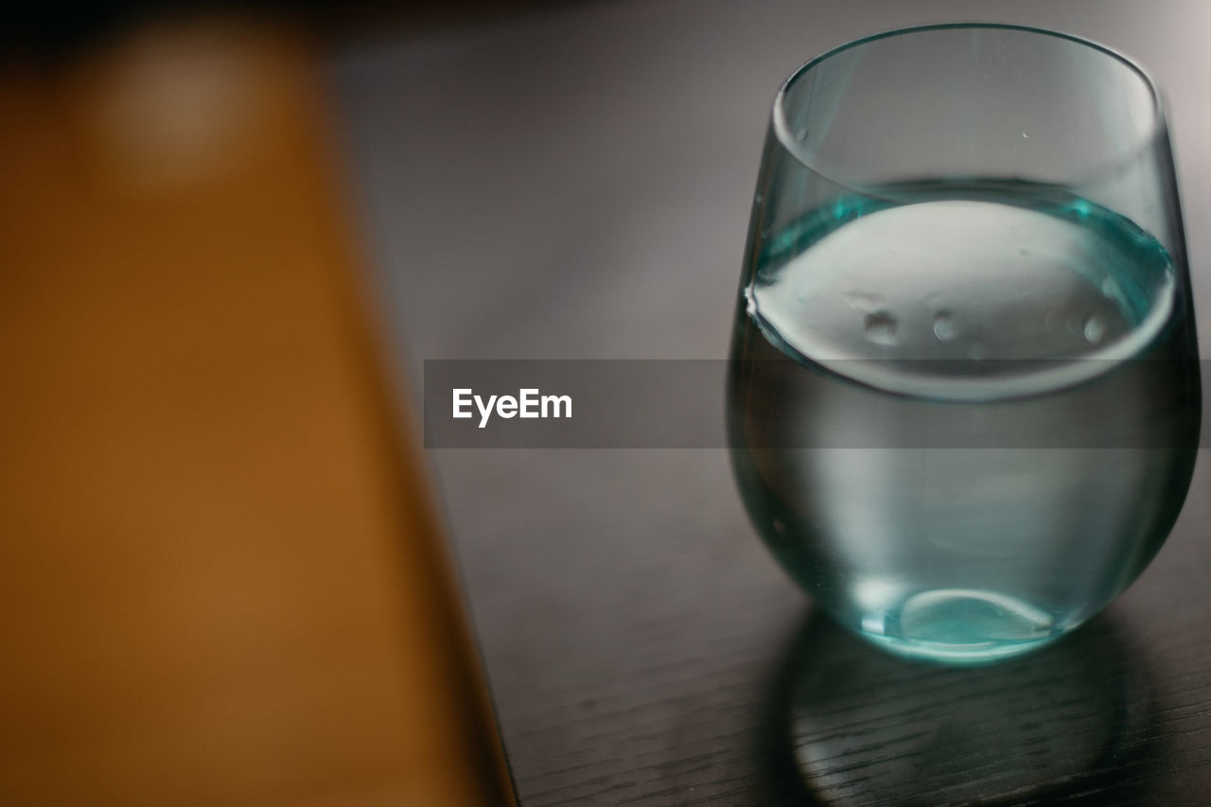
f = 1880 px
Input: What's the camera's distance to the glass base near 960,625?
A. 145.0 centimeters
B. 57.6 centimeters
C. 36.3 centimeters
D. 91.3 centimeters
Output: C.
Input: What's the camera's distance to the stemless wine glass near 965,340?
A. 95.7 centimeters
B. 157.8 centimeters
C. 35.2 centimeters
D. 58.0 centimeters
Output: C.
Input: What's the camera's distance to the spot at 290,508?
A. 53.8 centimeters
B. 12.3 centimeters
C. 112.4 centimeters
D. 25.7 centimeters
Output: A.
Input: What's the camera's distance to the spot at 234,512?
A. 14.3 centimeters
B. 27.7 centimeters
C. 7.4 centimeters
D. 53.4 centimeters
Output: D.
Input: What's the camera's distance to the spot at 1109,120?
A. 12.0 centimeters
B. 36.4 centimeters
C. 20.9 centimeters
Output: B.
